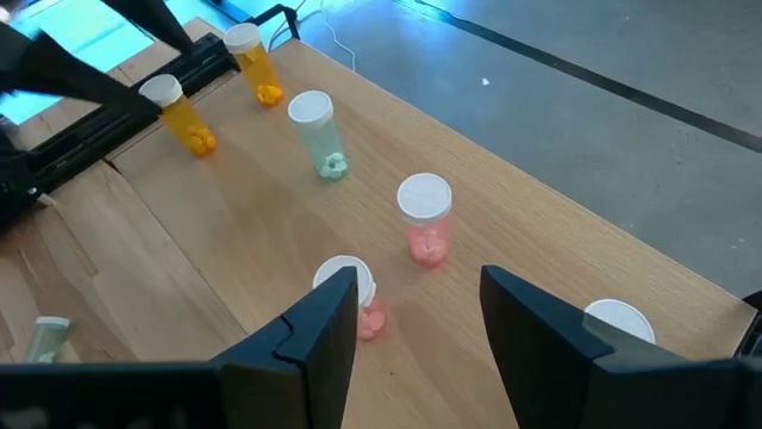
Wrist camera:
Operator: Say the depth of the pink bottle at (424, 192). Report lengths in mm. Reply in plain English.
Robot: It's 187 millimetres away.
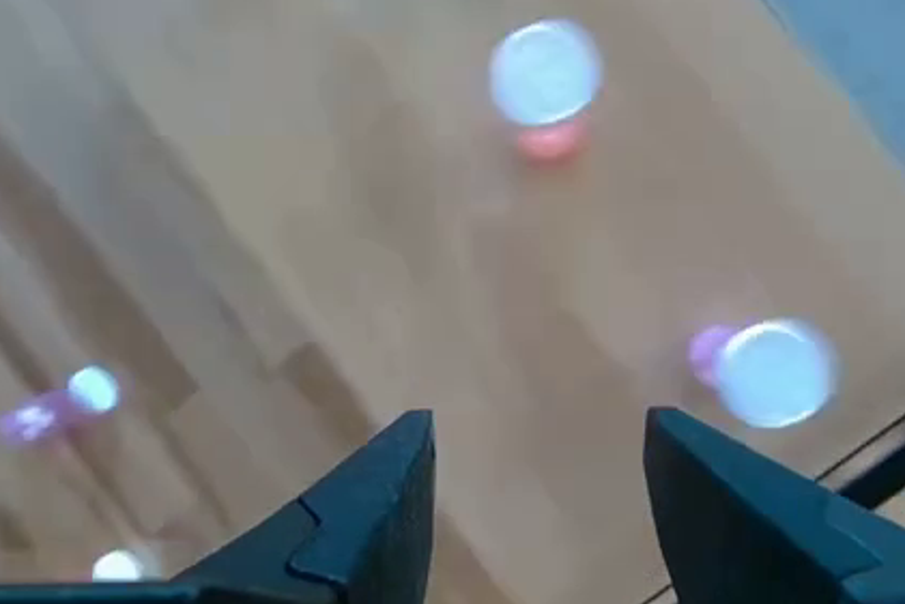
Operator: Say the depth of the white cap at (544, 65). Report lengths in mm. Reply in plain English.
Robot: It's 181 millimetres away.
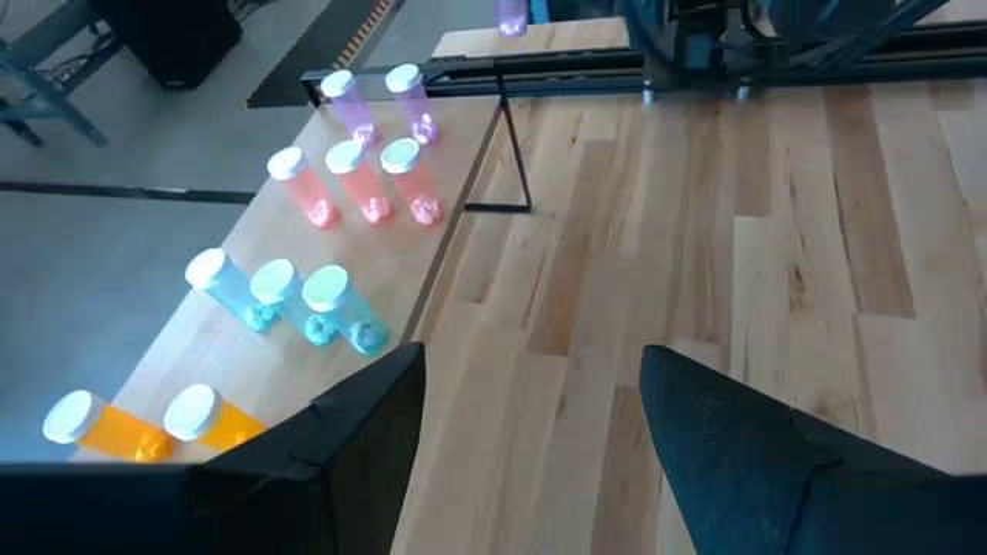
Operator: Say the depth of the orange bottle at (90, 424). Report lengths in mm. Reply in plain English.
Robot: It's 258 millimetres away.
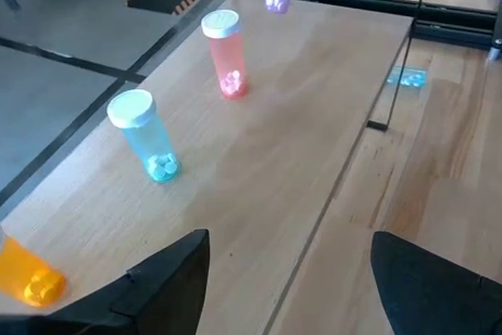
Operator: Say the depth of the salmon-red bottle at (221, 25). Report lengths in mm. Reply in plain English.
Robot: It's 244 millimetres away.
